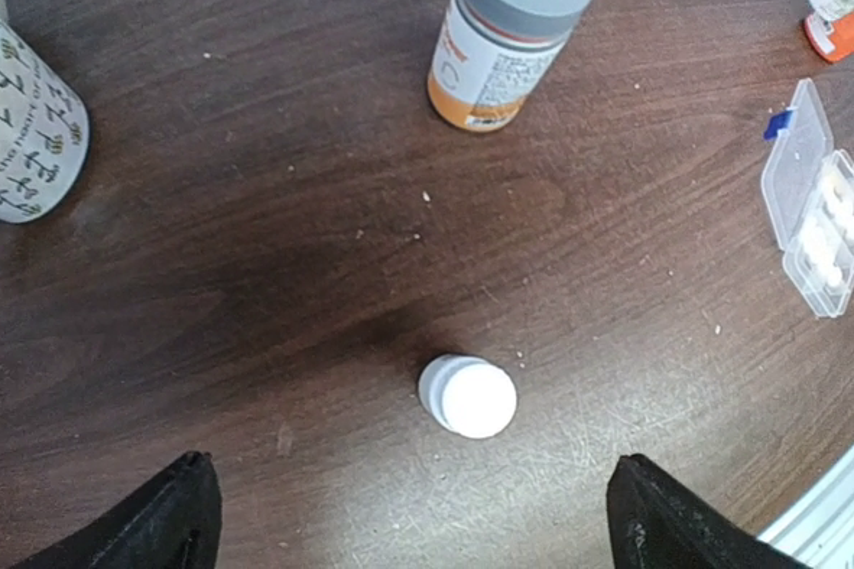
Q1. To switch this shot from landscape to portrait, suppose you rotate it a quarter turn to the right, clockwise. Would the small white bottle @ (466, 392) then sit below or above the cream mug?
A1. Below

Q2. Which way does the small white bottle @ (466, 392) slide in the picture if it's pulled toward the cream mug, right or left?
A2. Left

